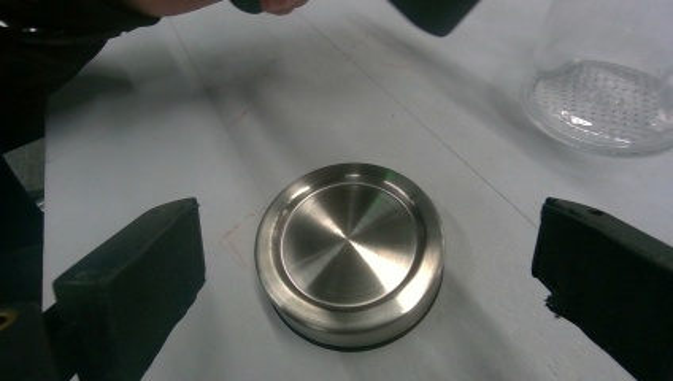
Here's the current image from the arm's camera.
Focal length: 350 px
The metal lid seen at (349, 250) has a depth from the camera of 12.8cm.
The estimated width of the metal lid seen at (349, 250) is 6.8cm.
